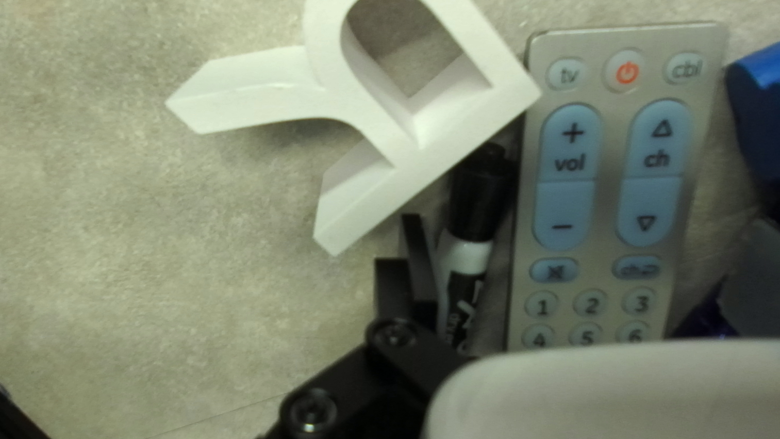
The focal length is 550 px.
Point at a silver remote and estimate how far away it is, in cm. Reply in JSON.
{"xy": [617, 176], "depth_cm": 14.9}
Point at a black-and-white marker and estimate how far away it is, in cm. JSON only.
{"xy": [467, 248], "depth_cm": 16.7}
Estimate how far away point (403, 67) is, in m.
0.157
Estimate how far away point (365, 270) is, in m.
0.191
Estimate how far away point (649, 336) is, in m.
0.171
